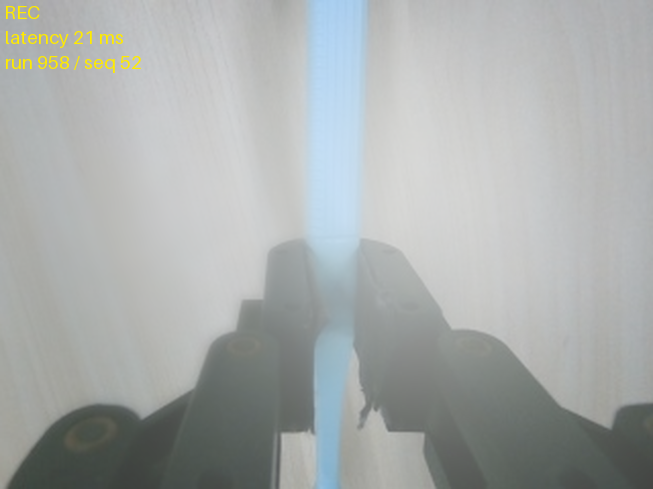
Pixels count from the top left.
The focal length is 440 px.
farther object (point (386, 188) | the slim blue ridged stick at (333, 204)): Point (386, 188).
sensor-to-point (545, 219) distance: 5.4 inches.
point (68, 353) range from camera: 5.3 inches.
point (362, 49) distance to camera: 3.1 inches.
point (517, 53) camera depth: 5.0 inches.
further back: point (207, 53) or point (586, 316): Point (586, 316).
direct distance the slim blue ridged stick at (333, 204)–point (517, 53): 3.2 inches.
